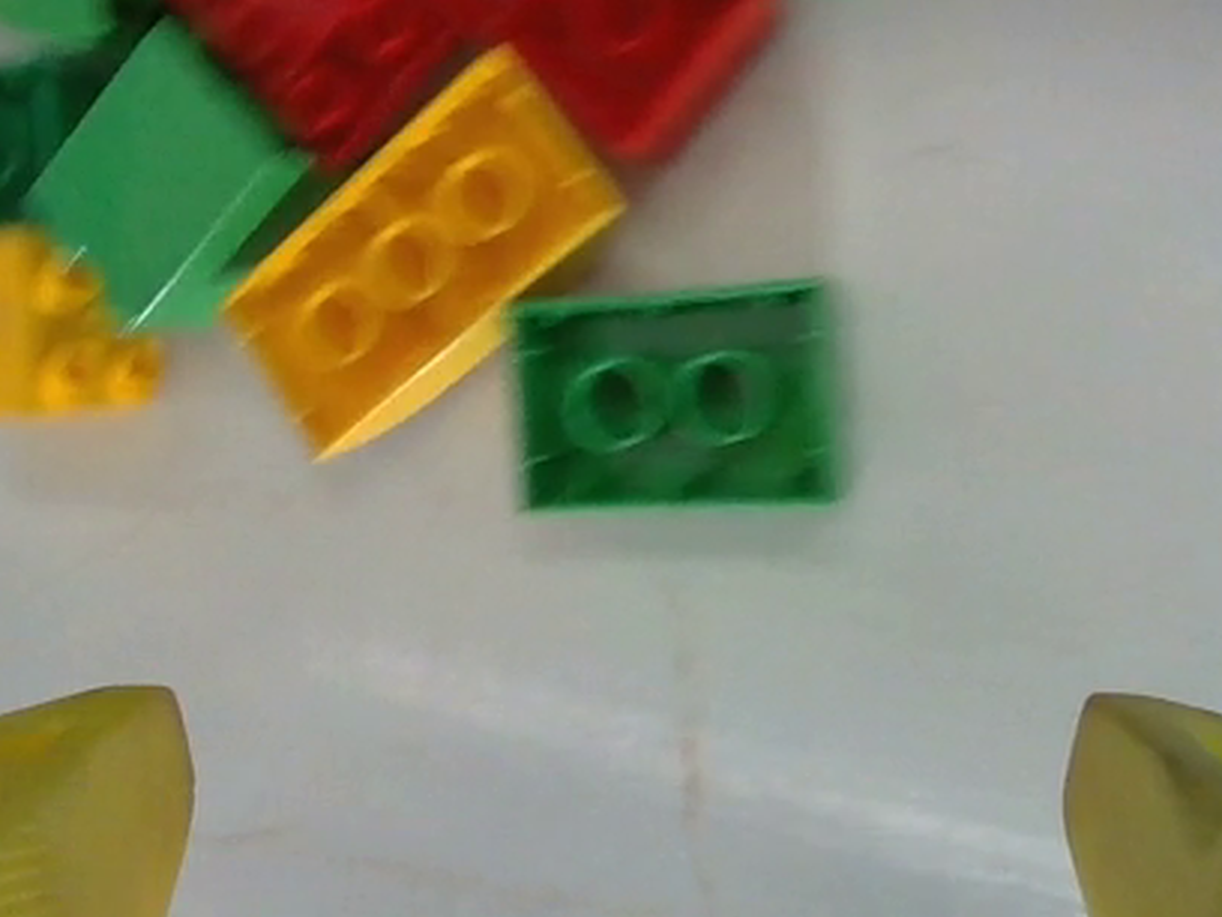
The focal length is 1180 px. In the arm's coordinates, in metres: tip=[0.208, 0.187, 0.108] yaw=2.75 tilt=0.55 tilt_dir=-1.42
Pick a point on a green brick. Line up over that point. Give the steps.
Green brick: at (690, 400)
Spot straight below the gripper: (815, 541)
Offset right in the image ≈ -0.015 m
Offset up in the image ≈ 0.023 m
Image right, in the arm's axes = (cos(yaw), sin(yaw)) = (cos(2.75), sin(2.75)) = (-0.924, 0.382)
Image up, in the arm's axes = (-sin(yaw), cos(yaw)) = (-0.382, -0.924)
Move = offset right × image right + offset up × image up = -0.015 × (-0.924, 0.382) + 0.023 × (-0.382, -0.924) = (0.005, -0.027) m
New position = tip + move = (0.208, 0.187) + (0.005, -0.027) = (0.213, 0.160) m
Distance to move = √(0.005² + (-0.027)²) = 0.027 m
Lined up before moving (within 0.02 m)? 0.027 ≥ 0.02, so no
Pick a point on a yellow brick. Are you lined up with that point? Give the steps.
Yellow brick: at (375, 304)
Spot straight below the gripper: (815, 541)
Offset right in the image ≈ -0.066 m
Offset up in the image ≈ 0.038 m
Image right, in the arm's axes = (cos(yaw), sin(yaw)) = (cos(2.75), sin(2.75)) = (-0.924, 0.382)
Image up, in the arm's axes = (-sin(yaw), cos(yaw)) = (-0.382, -0.924)
Move = offset right × image right + offset up × image up = -0.066 × (-0.924, 0.382) + 0.038 × (-0.382, -0.924) = (0.046, -0.060) m
New position = tip + move = (0.208, 0.187) + (0.046, -0.060) = (0.254, 0.127) m
Distance to move = √(0.046² + (-0.060)²) = 0.076 m
Lined up (within 0.02 m)? 0.076 ≥ 0.02, so no
